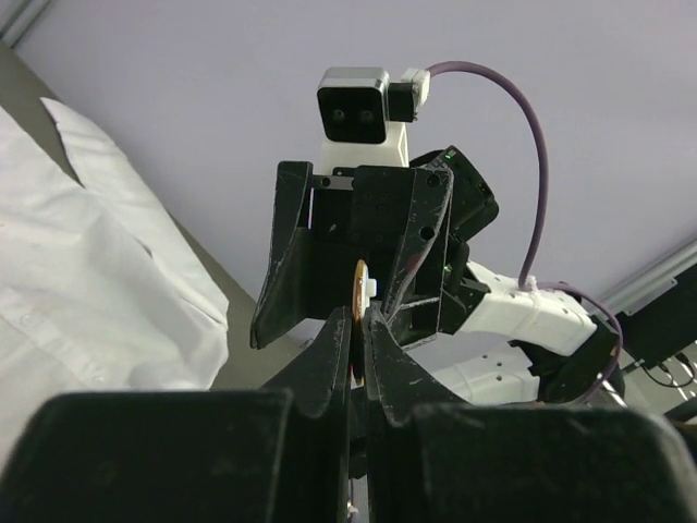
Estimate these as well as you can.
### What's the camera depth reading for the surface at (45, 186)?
roughly 51.3 cm

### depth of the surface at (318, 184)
roughly 27.8 cm

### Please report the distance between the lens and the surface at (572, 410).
roughly 3.3 cm

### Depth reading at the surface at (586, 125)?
roughly 70.5 cm

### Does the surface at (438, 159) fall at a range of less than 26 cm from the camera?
no

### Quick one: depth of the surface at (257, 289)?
roughly 80.5 cm

